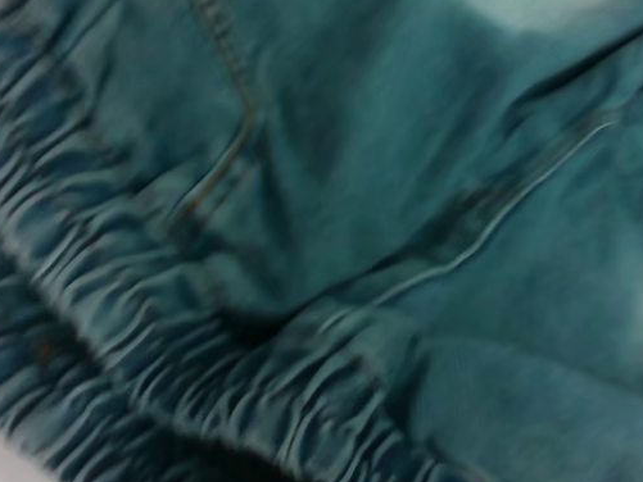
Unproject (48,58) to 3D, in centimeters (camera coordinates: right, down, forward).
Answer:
(-8.1, -5.4, 23.3)

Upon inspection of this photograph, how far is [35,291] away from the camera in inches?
9.03

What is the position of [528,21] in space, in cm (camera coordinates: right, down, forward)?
(10.2, -10.8, 38.6)

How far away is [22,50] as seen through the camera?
0.23 m

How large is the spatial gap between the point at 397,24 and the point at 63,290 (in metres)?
0.18

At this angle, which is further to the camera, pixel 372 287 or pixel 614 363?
pixel 614 363

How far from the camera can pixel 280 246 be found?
26.4cm

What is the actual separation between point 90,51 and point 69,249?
6.5 centimetres

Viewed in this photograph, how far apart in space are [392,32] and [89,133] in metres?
0.14

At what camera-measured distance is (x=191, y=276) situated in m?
0.24

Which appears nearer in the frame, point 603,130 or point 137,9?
point 137,9

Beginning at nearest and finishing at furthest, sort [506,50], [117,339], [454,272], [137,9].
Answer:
1. [117,339]
2. [137,9]
3. [454,272]
4. [506,50]

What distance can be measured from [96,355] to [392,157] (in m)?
0.14

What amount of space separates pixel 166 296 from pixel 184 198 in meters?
0.03

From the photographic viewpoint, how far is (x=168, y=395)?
0.23 m

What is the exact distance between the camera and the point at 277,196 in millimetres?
267

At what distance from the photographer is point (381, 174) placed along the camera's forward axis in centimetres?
29.6

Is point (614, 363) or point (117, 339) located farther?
point (614, 363)

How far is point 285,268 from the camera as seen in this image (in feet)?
0.86

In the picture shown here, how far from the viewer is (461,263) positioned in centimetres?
30.6

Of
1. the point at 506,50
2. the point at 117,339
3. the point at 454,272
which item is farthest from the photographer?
the point at 506,50

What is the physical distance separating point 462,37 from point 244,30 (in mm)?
109

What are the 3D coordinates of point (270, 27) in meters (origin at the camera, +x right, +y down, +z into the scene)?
(-0.020, -0.082, 0.298)
